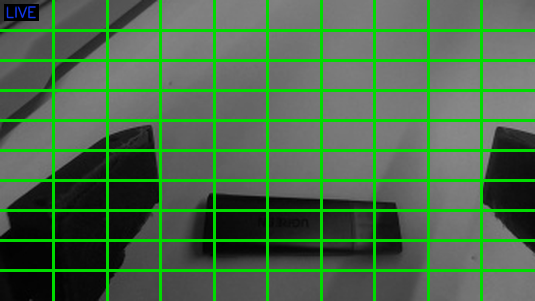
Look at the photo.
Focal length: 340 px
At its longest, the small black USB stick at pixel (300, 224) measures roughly 6.1 cm.
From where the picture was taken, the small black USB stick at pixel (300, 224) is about 10.4 cm away.
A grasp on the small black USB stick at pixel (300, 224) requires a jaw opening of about 1.6 cm.
